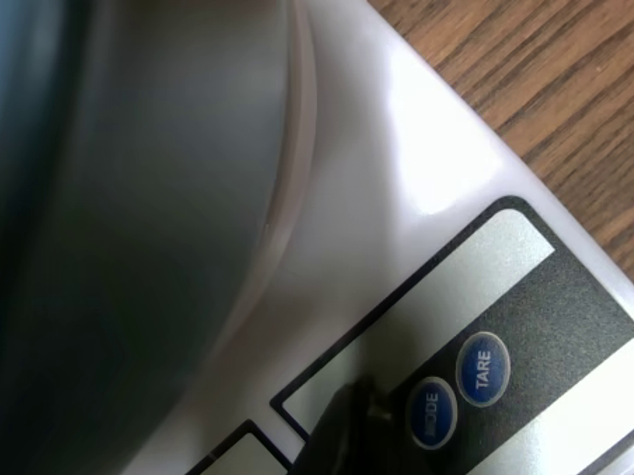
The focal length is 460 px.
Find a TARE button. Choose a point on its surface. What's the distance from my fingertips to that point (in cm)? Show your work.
Where the fingertips would meet: at (363, 414), depth: about 9.5 cm
TARE button: at (483, 362), depth: about 9.4 cm
Forward = object depth - fingertip depth = 9.4 - 9.5 = -0.1 cm
Right of the fingertips: about 2.5 cm
Down from the fingertips: about -1.1 cm
Total distance = sqrt(forward^2 + right^2 + down^2) = sqrt((-0.1)^2 + 2.5^2 + (-1.1)^2) = 2.7 cm
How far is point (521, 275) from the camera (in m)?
0.09
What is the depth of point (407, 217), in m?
0.09
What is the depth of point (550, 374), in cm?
9.3
